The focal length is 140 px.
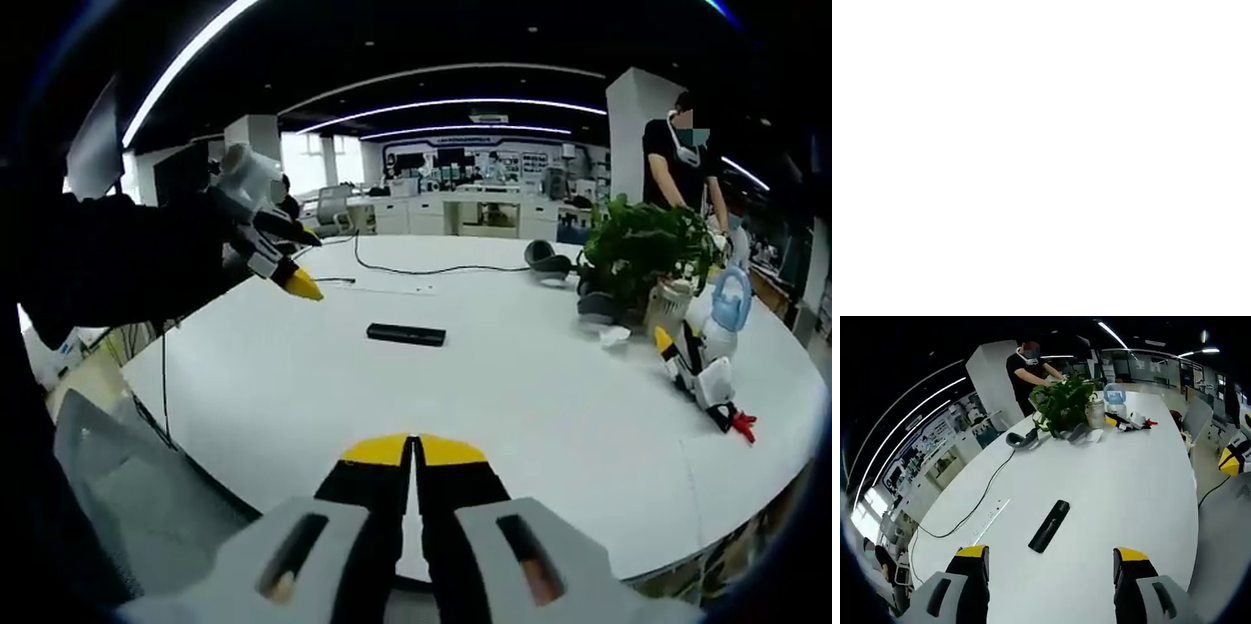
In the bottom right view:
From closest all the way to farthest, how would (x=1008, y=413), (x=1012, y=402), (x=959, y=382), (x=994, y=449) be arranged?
(x=994, y=449) < (x=1012, y=402) < (x=1008, y=413) < (x=959, y=382)

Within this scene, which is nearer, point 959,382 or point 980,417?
point 980,417

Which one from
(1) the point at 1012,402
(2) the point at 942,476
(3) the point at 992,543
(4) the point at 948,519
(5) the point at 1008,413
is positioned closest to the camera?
(3) the point at 992,543

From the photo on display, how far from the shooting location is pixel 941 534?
42.2 cm

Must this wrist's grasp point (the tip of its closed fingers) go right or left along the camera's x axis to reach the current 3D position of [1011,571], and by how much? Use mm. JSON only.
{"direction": "left", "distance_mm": 98}

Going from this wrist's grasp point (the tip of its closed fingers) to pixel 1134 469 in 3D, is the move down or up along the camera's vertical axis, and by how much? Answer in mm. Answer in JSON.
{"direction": "up", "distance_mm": 86}

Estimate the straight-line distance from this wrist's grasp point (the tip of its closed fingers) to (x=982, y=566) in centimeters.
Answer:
7.2

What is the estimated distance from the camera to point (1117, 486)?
0.348 meters

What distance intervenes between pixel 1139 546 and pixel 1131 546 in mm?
18

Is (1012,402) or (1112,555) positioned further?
(1012,402)

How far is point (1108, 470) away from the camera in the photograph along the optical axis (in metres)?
0.398

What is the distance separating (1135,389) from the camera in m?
2.644

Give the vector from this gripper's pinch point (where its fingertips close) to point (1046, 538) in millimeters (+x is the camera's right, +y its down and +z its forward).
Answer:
(-11, 89, 176)

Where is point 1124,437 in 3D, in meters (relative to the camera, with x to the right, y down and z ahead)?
(0.302, -0.178, 0.488)

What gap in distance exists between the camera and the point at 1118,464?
40.2 centimetres

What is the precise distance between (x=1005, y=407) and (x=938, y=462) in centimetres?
267.4

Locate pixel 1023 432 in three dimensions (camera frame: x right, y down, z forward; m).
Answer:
(-0.185, -0.312, 0.832)

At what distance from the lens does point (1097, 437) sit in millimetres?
509

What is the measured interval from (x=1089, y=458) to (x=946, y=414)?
5.399m

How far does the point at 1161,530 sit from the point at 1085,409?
0.570m

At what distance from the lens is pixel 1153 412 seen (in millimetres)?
587

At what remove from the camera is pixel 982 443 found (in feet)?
7.498

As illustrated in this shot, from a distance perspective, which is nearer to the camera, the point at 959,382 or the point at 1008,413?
the point at 1008,413

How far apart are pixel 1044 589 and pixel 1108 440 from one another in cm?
54.4

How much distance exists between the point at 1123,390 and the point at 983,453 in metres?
0.925

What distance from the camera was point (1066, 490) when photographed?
1.301 feet

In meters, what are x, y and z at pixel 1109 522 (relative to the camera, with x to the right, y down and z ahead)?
(0.135, 0.098, 0.287)
